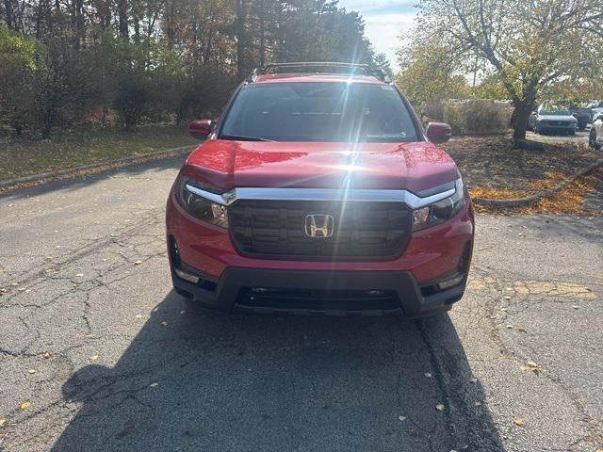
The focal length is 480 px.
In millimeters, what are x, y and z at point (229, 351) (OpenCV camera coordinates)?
(-480, 837, 3184)

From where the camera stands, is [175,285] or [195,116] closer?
[175,285]

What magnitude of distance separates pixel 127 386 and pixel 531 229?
5358 mm

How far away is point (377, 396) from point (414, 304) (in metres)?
0.57

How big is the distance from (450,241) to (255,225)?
3.86 ft

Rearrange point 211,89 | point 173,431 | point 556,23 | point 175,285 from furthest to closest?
point 211,89 → point 556,23 → point 175,285 → point 173,431

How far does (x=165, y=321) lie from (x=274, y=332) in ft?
2.75

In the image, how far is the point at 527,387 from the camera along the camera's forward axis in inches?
111

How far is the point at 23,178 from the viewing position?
913 cm

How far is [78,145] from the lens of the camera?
42.4 feet

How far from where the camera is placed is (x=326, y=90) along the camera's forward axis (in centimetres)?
449

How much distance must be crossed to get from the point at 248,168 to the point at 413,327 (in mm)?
1703

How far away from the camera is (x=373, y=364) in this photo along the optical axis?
3.06 m

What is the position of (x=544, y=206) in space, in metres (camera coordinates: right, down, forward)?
(3.74, -0.30, 7.38)

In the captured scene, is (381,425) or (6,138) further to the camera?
(6,138)

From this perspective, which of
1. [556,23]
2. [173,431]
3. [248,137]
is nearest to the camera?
[173,431]

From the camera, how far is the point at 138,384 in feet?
9.22

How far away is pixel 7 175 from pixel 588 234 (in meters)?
9.87

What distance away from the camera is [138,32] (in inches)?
925

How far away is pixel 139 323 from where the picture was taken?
11.6 feet

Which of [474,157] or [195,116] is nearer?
[474,157]

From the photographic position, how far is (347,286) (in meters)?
2.74

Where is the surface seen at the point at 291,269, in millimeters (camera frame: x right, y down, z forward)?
(-57, 252, 2748)
